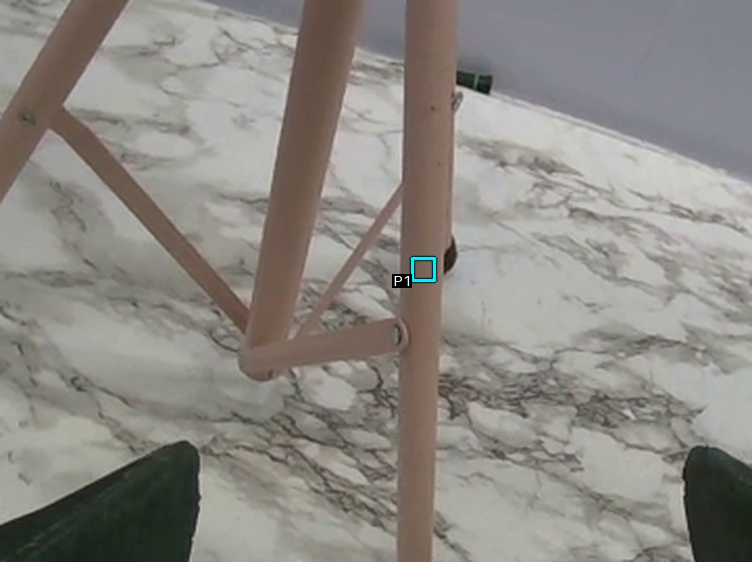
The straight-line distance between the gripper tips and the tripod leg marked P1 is 11 cm.
